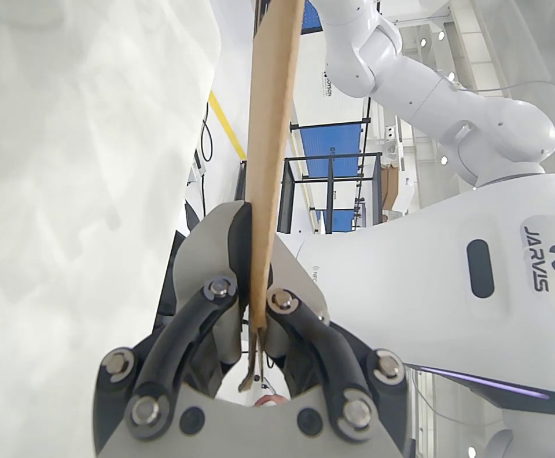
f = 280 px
Comparing the point at [10, 437] with the point at [315, 266], the object at greater depth is the point at [315, 266].
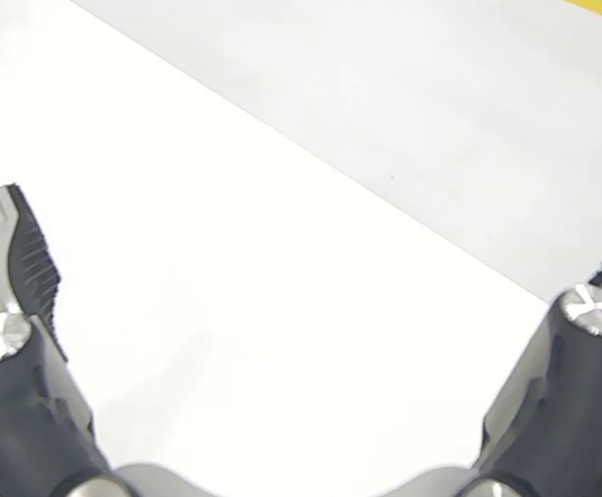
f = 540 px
Comparing the point at [523, 162] with the point at [568, 45], the object at greater depth is the point at [568, 45].
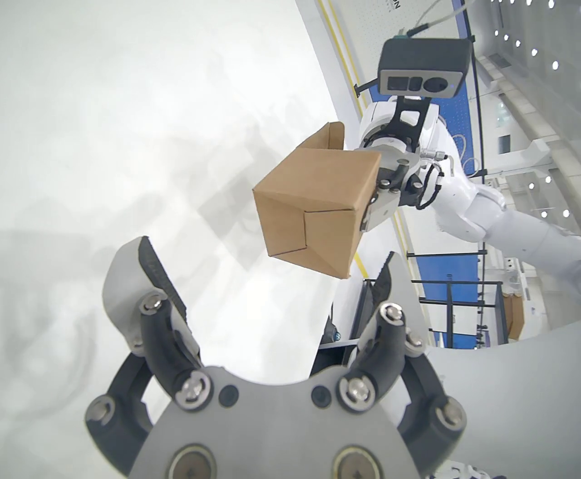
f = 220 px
Comparing the point at [78, 436] with the point at [436, 238], the object at greater depth is the point at [436, 238].
